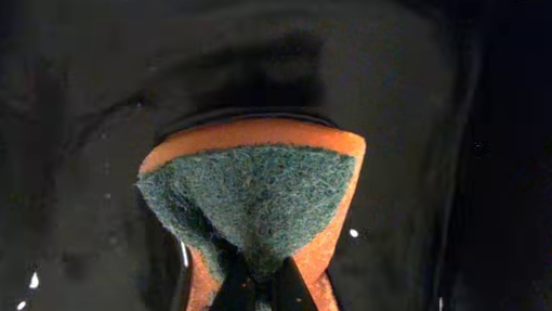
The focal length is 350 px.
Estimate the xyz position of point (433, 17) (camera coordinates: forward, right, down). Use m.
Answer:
(0.114, 0.051, -0.045)

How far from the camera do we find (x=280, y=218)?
0.288 ft

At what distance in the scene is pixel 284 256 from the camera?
0.293 ft

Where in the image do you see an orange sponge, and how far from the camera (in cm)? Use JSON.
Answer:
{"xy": [257, 194], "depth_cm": 8.7}

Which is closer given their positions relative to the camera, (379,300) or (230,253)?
(230,253)

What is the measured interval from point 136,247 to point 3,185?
1.87 inches

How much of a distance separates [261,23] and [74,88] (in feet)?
0.206

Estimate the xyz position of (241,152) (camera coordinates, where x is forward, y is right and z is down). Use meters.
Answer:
(0.085, -0.008, -0.001)

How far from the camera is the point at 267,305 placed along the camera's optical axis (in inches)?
2.58

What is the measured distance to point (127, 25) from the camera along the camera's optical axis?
106 millimetres

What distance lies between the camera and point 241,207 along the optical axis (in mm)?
87

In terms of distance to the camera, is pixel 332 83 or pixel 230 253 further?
pixel 332 83

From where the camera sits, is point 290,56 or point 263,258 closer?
point 263,258

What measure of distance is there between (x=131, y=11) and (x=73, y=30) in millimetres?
19

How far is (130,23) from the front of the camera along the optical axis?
0.349 feet

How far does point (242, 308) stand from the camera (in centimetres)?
6.5

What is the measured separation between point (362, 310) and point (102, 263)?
92 millimetres

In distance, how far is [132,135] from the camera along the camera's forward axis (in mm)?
114
